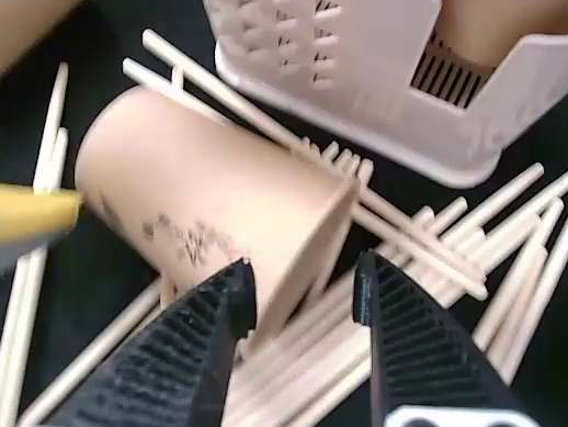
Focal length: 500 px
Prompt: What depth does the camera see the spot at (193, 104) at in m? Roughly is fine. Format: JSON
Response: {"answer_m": 0.24}

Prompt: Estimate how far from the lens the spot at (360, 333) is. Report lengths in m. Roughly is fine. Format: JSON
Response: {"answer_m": 0.21}

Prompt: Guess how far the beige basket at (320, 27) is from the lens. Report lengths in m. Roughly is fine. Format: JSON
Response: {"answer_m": 0.17}

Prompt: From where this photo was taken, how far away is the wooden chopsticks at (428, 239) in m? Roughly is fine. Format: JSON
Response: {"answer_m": 0.22}

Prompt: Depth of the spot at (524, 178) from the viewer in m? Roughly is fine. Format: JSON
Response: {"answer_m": 0.22}

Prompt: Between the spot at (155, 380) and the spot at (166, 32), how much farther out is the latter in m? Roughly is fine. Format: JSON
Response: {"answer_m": 0.16}

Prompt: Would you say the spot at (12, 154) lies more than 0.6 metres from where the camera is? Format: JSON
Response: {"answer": false}

